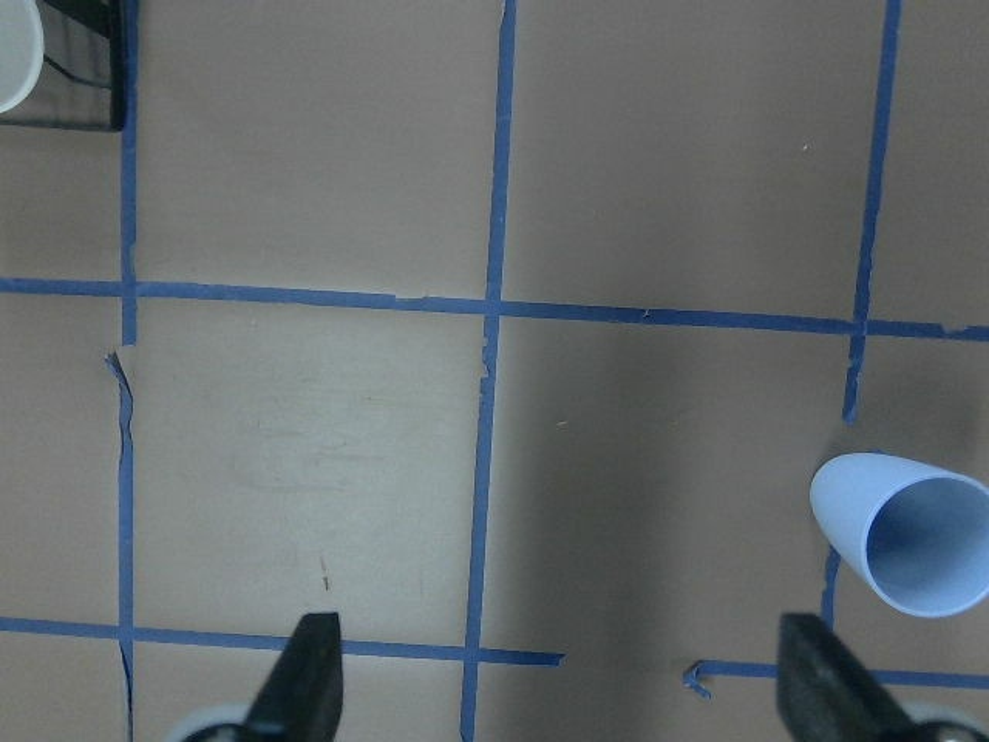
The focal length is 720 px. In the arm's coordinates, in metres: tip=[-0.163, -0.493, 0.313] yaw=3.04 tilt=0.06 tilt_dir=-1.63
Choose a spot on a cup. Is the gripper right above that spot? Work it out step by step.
Cup: pixel (904, 521)
Going straight down, the gripper lands at: (522, 435)
Gap right in the picture ≈ 0.243 m
Gap up in the picture ≈ -0.058 m
Picture right, in the arm's axes = (cos(yaw), sin(yaw)) = (cos(3.04), sin(3.04)) = (-0.995, 0.101)
Picture up, in the arm's axes = (-sin(yaw), cos(yaw)) = (-0.101, -0.995)
Move = gap right * picture right + gap up * picture up = 0.243 * (-0.995, 0.101) + (-0.058) * (-0.101, -0.995) = (-0.236, 0.082) m
Goal = tip + move = (-0.163, -0.493) + (-0.236, 0.082) = (-0.399, -0.411) m
Distance to move = sqrt((-0.236)^2 + 0.082^2) = 0.250 m
Lined up (within 0.02 m)? 0.250 >= 0.02, so no
